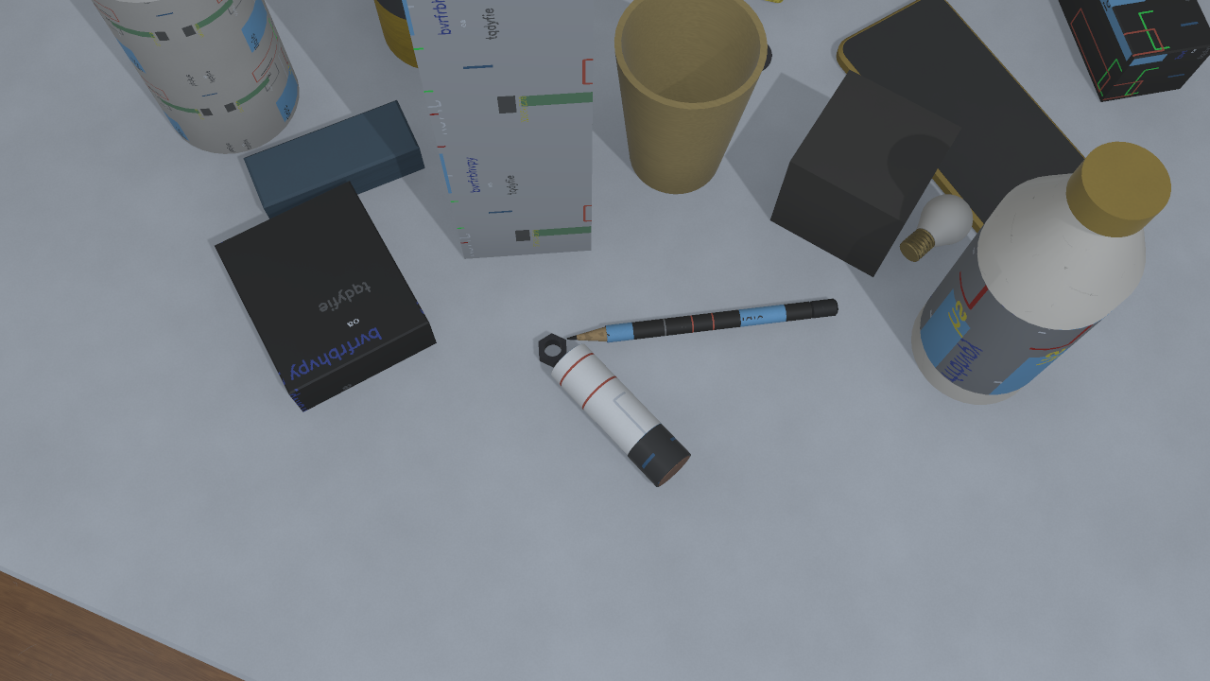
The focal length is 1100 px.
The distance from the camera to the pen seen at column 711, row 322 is 51.2cm.
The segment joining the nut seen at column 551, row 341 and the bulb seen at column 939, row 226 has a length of 19.0cm.
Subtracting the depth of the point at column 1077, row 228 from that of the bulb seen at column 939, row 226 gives 13.3cm.
